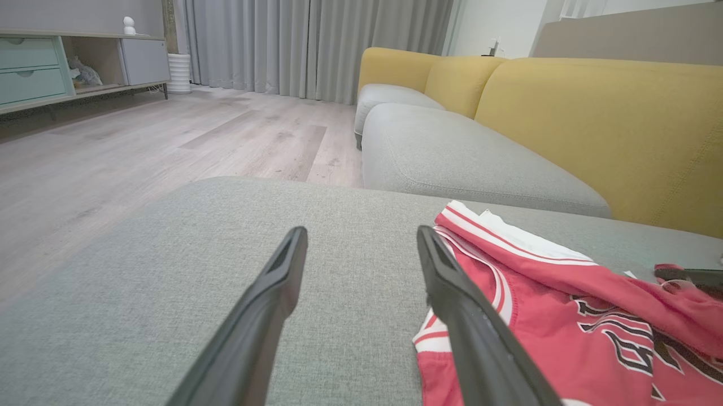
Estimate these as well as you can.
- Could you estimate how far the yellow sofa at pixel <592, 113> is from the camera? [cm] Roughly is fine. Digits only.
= 79
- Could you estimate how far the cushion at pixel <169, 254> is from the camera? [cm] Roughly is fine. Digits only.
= 25
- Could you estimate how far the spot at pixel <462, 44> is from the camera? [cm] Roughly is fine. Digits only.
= 267
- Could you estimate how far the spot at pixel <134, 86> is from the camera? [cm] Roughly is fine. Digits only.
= 201
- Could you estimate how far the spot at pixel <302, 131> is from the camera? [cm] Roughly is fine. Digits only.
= 210
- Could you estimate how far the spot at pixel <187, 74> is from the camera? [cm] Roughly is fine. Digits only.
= 270
